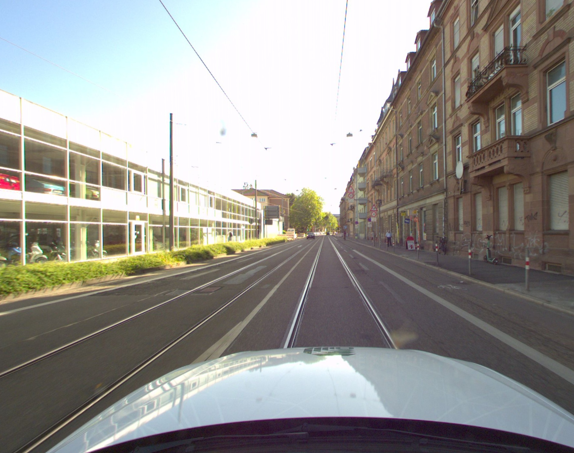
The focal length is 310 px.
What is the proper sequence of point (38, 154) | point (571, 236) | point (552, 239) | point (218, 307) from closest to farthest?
point (218, 307), point (571, 236), point (552, 239), point (38, 154)

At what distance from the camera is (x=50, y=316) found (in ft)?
20.9

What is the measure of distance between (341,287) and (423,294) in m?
2.14

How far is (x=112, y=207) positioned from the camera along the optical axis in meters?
19.1

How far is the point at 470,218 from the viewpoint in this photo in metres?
15.1

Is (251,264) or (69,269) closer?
(69,269)

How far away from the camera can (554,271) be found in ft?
30.2

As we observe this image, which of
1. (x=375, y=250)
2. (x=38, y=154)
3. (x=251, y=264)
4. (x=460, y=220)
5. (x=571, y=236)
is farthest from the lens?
(x=375, y=250)

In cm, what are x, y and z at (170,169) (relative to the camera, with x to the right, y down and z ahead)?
(-870, -430, 2501)

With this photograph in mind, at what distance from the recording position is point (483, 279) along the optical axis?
348 inches

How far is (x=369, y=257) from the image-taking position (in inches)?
722

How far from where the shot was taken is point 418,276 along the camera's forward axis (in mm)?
10196

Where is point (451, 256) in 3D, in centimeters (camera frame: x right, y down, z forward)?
(922, 168, 1613)

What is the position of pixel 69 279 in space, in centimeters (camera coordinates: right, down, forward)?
(-671, 164, 1058)

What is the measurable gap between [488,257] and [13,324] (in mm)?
15042

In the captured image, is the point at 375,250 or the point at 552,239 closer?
the point at 552,239

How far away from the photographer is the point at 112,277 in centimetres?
1190

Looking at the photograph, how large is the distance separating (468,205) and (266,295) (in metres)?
13.2

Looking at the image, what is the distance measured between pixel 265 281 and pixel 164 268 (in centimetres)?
688

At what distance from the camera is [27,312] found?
6.93m

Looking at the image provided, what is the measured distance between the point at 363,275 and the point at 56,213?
15.6 metres

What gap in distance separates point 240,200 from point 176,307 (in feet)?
130

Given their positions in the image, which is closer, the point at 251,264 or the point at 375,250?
the point at 251,264
